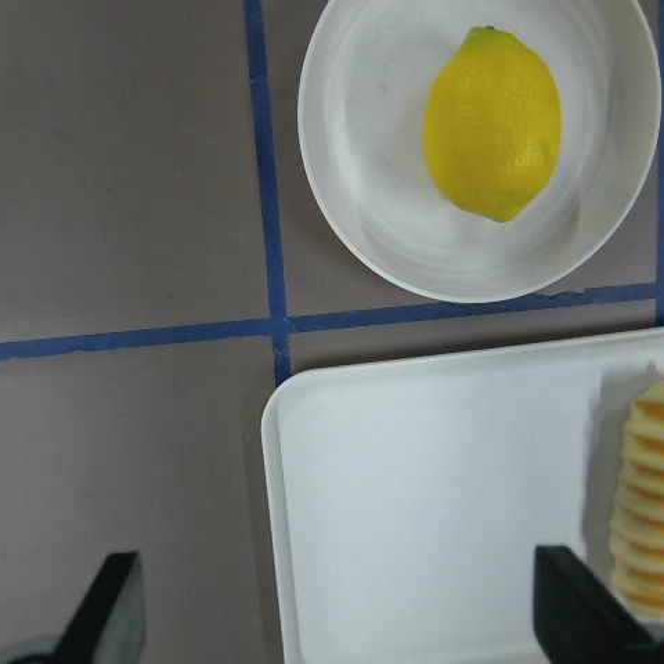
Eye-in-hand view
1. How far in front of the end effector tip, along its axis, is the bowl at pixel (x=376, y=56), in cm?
About 20.4cm along the axis.
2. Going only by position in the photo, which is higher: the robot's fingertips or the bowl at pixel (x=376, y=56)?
In the photo, the bowl at pixel (x=376, y=56) appears higher than the robot's fingertips.
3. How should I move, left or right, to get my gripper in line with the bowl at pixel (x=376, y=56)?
Pretty sure it's right.
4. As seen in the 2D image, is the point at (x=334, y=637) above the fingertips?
No.
